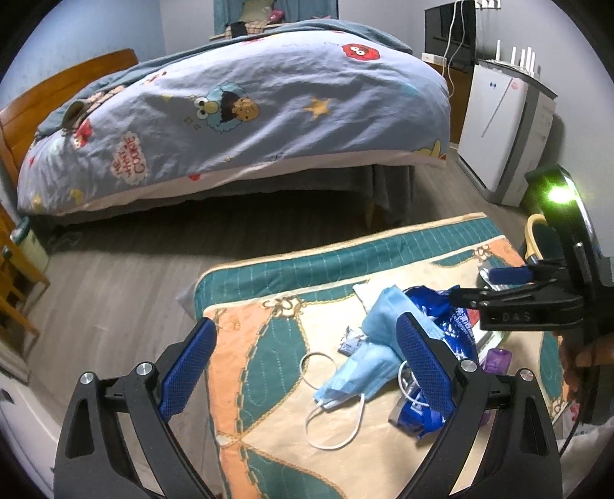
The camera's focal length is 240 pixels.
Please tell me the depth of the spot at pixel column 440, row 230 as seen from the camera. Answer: 352 millimetres.
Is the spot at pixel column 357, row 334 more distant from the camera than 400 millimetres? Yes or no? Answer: no
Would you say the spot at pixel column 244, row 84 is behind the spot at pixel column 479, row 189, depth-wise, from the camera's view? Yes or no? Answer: no
